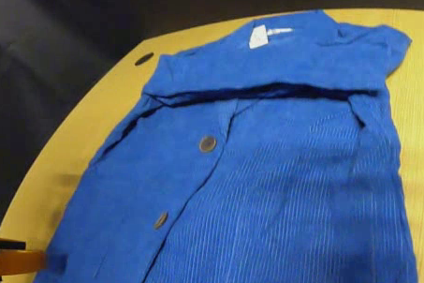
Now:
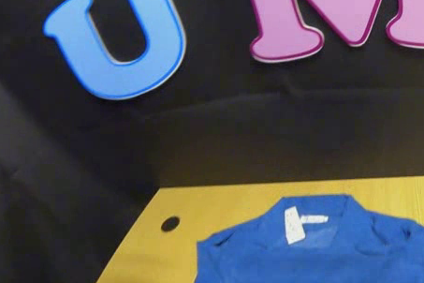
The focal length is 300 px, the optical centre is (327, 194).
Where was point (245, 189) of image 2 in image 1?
[222, 24]
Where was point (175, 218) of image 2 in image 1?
[150, 54]
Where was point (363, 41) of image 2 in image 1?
out of view
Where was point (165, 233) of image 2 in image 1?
[136, 66]
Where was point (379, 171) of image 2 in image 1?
[357, 1]
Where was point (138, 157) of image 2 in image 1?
[127, 12]
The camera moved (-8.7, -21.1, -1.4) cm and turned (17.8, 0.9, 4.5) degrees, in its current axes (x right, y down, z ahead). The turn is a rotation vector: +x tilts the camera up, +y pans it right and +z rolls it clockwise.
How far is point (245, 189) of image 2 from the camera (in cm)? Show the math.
In image 1: (222, 24)
Lens distortion: too large to triangulate
Estimated depth ~ 69.5 cm
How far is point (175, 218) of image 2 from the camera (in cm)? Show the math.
In image 1: (150, 54)
Lens distortion: too large to triangulate
Estimated depth ~ 65.1 cm
